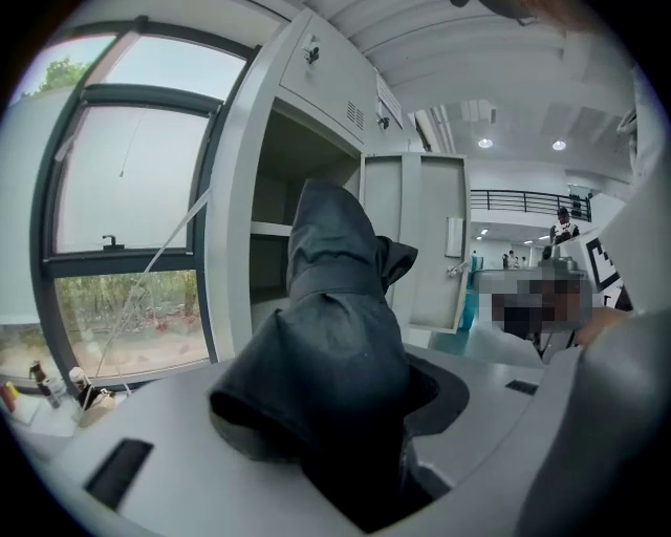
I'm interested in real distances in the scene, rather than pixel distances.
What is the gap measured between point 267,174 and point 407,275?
0.578 metres

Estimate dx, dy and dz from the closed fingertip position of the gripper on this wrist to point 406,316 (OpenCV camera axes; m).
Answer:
(0.150, 0.056, 0.226)

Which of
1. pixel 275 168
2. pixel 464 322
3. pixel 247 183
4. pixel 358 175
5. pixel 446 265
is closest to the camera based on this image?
pixel 247 183

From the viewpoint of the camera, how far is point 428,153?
0.288 metres

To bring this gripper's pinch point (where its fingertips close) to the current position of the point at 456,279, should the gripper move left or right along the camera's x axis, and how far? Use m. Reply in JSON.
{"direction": "right", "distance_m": 0.254}

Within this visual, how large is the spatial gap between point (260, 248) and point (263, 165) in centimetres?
30.6

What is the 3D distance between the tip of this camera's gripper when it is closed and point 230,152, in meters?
0.287

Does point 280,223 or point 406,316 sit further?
point 280,223

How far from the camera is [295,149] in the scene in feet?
1.101

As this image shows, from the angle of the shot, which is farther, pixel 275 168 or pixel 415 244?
pixel 275 168

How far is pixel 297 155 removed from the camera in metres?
0.370

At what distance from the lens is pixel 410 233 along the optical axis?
32.1cm

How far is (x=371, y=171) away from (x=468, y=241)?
277 mm

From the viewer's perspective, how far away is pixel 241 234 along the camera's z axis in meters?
0.183

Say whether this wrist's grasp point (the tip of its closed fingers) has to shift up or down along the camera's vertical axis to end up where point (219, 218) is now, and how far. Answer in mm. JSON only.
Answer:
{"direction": "up", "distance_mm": 122}

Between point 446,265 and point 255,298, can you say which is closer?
point 446,265

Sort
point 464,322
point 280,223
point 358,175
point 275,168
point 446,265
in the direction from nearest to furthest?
1. point 446,265
2. point 358,175
3. point 275,168
4. point 280,223
5. point 464,322

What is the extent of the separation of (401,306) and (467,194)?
0.960 ft

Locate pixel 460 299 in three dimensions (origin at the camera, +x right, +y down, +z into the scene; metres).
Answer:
(0.270, 0.069, 0.291)

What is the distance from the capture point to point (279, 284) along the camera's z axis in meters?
0.660

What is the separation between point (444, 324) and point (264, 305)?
48.1 cm

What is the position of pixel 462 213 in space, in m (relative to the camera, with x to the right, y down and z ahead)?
(0.277, -0.121, 0.285)

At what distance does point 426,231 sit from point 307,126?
1.085 ft

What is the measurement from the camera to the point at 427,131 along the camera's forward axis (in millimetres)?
3214

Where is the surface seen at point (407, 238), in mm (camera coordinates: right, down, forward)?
(153, -64, 325)

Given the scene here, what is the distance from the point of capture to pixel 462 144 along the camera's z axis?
3.421m

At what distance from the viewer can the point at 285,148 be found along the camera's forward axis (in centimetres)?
32.9
